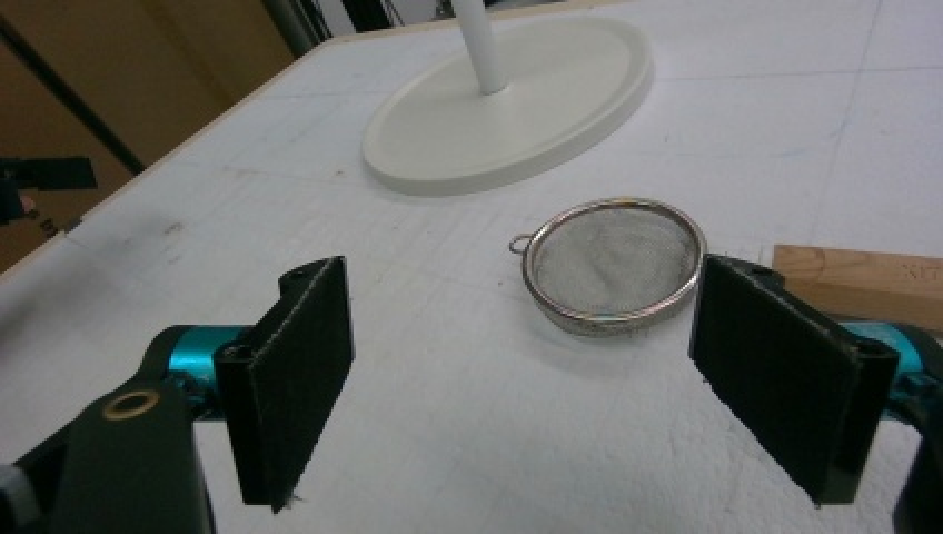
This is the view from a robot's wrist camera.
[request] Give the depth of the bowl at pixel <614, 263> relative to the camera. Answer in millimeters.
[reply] About 201 mm.
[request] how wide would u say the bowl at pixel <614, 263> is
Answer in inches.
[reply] About 2.7 in.
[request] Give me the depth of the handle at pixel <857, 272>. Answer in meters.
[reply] About 0.143 m.
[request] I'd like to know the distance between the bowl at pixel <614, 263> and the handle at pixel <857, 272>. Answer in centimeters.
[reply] About 8.0 cm.
